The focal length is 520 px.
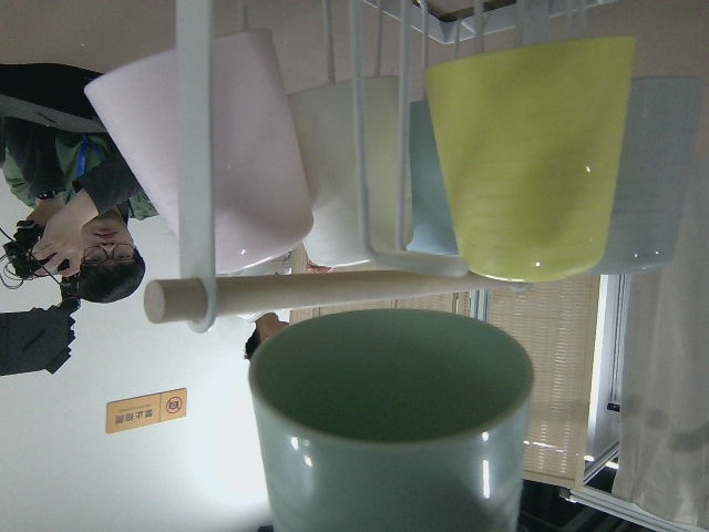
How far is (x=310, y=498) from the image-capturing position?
110mm

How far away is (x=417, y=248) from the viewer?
284mm

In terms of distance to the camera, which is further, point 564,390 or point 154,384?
point 154,384

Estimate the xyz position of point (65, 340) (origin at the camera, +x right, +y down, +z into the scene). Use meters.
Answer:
(-0.613, 0.152, 1.090)

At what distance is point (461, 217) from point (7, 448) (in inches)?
104.86

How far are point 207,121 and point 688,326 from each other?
1.43 metres

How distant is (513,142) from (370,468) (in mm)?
120

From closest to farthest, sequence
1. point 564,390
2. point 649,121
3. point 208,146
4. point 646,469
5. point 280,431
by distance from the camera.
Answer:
point 280,431 → point 208,146 → point 649,121 → point 646,469 → point 564,390

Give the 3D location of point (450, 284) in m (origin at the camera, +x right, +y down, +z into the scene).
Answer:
(0.046, 0.007, 0.248)

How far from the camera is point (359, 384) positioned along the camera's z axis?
163 millimetres

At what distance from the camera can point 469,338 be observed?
155 mm

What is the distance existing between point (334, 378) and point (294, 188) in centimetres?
8.6

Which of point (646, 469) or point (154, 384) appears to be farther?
point (154, 384)

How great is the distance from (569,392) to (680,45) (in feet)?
4.35

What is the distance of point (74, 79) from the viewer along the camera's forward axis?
1.680 ft

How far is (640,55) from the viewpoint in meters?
0.39

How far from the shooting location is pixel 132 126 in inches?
7.15

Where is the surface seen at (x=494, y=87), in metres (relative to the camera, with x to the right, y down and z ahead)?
(0.046, -0.059, 0.168)

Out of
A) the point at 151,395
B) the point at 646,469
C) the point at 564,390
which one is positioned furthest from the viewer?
the point at 151,395

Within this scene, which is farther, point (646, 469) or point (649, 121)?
point (646, 469)

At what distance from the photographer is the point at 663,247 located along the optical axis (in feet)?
0.76

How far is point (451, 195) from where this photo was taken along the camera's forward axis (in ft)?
0.67

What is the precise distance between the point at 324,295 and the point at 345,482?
0.10 meters
